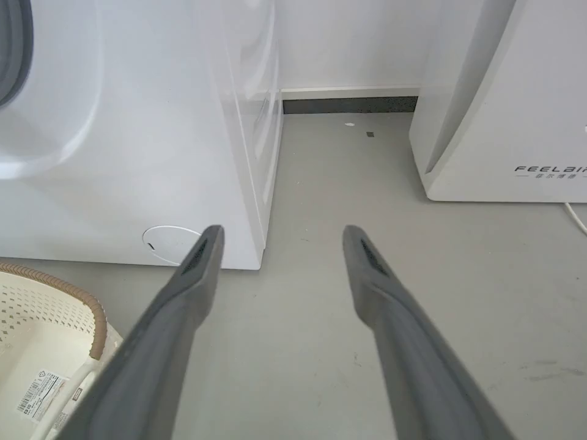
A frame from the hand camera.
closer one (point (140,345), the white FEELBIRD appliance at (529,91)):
point (140,345)
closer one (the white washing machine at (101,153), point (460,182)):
white washing machine at (101,153)
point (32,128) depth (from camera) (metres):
0.311
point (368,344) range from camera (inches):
17.2
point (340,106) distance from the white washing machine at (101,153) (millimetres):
662
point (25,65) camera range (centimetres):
25.7
